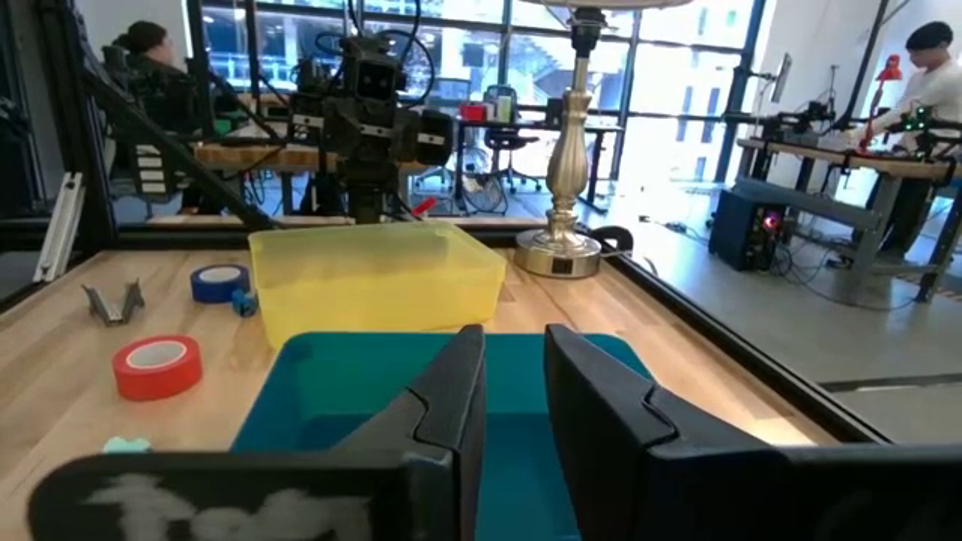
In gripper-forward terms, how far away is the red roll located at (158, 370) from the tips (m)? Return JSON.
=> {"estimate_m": 0.229}
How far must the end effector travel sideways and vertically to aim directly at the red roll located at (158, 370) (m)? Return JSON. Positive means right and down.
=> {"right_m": -0.261, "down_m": 0.151}
